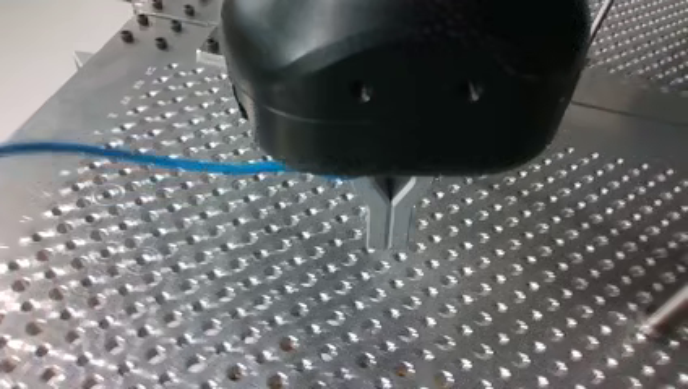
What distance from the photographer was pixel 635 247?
1.076ft

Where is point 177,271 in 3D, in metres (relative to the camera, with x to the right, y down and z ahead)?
(-0.093, 0.036, 0.269)

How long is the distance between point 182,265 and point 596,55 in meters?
0.448

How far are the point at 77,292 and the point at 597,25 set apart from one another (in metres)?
0.475

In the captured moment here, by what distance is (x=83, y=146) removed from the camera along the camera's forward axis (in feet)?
1.056

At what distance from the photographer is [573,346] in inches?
10.62

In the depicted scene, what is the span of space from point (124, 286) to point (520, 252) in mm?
231

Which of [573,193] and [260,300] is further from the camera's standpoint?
[573,193]

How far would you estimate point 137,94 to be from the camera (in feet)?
1.192

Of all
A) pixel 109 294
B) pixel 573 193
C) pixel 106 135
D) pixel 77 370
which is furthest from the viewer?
pixel 573 193

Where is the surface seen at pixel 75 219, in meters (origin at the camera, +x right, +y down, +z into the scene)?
(-0.155, 0.008, 0.282)

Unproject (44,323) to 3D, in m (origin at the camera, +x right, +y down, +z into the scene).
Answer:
(-0.147, 0.057, 0.239)

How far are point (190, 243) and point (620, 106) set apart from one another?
0.385m

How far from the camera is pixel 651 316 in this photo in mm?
285

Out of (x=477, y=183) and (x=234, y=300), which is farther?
(x=477, y=183)

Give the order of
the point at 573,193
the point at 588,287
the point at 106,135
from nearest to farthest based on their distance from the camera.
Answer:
the point at 588,287 < the point at 106,135 < the point at 573,193

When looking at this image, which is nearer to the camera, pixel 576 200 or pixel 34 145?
pixel 34 145

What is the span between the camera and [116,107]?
0.351m

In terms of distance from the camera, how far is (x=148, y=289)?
259 mm

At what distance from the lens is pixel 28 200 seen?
0.287 metres

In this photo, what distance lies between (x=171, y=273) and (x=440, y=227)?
0.535 ft

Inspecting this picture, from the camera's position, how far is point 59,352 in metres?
0.231

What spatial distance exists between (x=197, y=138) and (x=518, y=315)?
0.235m
